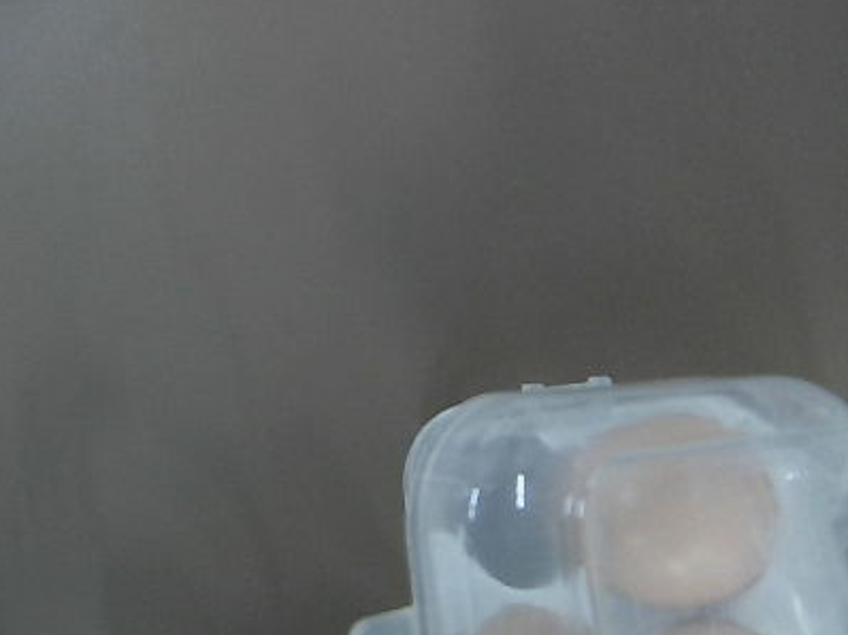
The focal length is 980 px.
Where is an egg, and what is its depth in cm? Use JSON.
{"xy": [678, 525], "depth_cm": 22.0}
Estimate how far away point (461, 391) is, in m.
0.311
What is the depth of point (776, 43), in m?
0.261
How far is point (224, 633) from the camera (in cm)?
36.3
